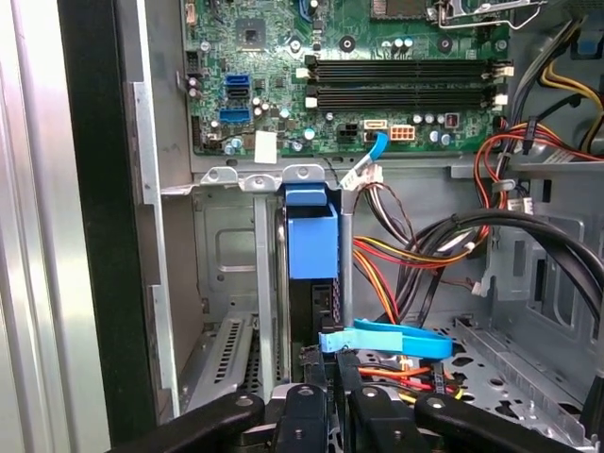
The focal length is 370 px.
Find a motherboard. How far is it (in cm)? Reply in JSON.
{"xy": [307, 77], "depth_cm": 27.5}
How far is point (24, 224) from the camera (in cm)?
31.0
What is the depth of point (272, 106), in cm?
28.6
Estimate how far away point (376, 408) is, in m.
0.10
